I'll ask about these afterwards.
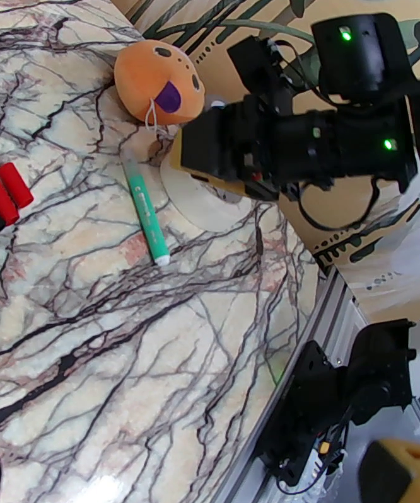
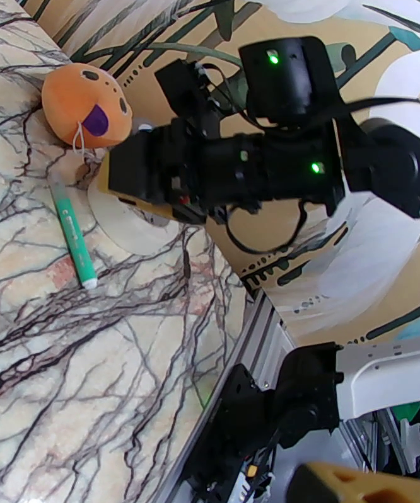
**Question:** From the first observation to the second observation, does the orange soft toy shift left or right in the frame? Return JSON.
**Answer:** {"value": "left"}

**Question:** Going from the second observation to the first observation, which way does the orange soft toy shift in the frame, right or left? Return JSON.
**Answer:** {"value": "right"}

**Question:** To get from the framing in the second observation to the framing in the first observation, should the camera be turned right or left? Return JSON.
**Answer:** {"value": "left"}

